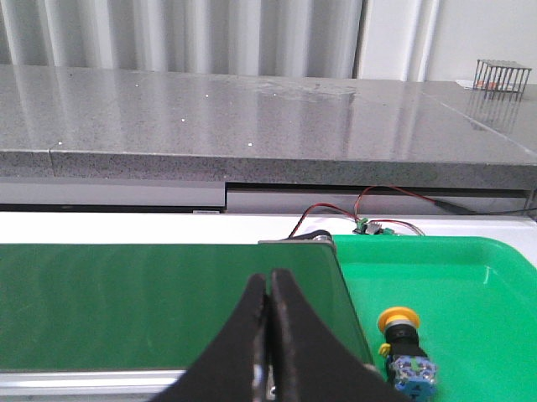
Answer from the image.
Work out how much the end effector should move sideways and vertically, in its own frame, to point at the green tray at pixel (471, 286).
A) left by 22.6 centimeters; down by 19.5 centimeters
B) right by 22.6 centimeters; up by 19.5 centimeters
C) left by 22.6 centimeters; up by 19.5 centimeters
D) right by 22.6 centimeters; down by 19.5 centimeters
D)
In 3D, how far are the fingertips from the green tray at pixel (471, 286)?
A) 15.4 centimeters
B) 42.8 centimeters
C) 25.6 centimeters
B)
